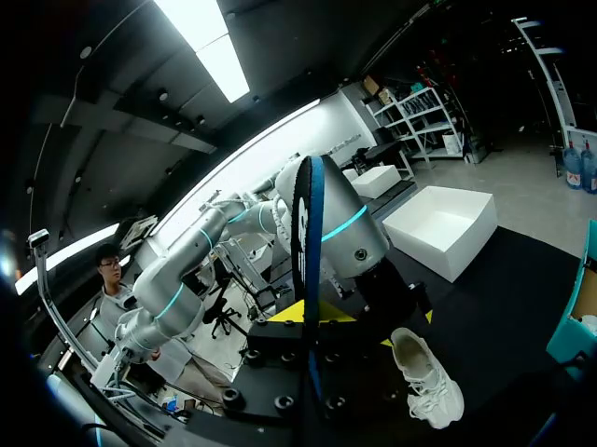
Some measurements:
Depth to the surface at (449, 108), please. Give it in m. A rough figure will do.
2.2 m

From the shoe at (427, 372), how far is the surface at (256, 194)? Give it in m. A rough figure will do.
1.5 m

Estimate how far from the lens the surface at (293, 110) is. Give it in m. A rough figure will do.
4.1 m

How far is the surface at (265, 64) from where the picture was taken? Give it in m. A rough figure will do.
2.6 m

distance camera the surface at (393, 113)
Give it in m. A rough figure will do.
3.9 m

